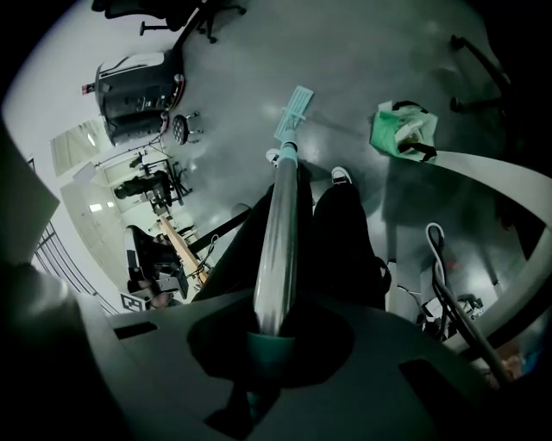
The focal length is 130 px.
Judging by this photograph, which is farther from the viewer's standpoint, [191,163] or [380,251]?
[191,163]

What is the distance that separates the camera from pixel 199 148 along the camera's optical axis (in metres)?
1.347

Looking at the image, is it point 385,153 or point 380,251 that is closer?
point 385,153

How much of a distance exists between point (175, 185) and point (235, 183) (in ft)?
5.268

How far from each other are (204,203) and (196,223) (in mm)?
1197

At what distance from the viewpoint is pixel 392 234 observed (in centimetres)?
66.2

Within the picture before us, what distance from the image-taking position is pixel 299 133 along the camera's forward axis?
70.7 centimetres

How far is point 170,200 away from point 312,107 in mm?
2345

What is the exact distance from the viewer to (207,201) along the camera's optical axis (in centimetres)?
188.1

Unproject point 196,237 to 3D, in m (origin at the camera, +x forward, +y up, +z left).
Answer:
(3.331, -0.466, 2.264)

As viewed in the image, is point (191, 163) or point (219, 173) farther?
point (191, 163)

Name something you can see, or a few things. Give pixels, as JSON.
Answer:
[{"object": "silver pole", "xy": [281, 232]}]

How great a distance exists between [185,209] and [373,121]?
3.642m

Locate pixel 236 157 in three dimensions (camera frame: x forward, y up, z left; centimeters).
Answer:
(108.8, 58.0, 35.9)

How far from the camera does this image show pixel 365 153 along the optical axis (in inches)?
22.39

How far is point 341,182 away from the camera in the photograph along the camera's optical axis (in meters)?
0.653

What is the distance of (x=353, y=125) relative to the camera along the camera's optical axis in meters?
0.530

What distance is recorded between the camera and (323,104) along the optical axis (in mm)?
547
